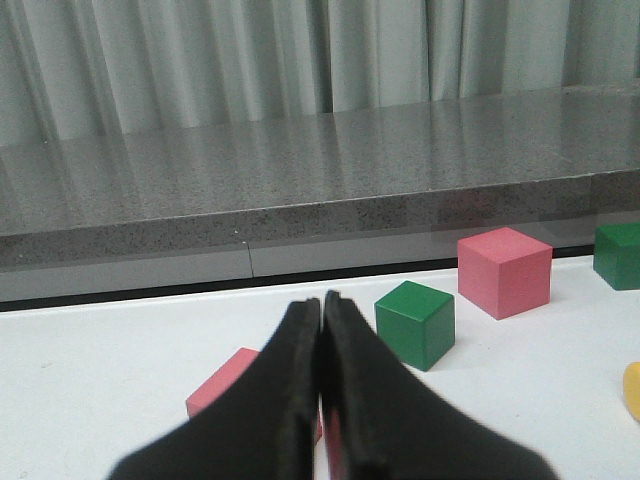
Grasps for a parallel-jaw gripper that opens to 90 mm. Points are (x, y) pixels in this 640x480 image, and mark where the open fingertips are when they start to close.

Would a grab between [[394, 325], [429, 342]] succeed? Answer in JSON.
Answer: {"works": false, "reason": "too_narrow"}

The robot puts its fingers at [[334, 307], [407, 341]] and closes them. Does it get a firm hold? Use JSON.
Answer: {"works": false, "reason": "finger_hits_object"}

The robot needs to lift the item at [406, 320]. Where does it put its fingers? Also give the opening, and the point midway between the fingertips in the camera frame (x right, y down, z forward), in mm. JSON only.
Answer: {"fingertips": [[374, 323], [459, 339]], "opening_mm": 75, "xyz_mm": [81, 97, 422]}

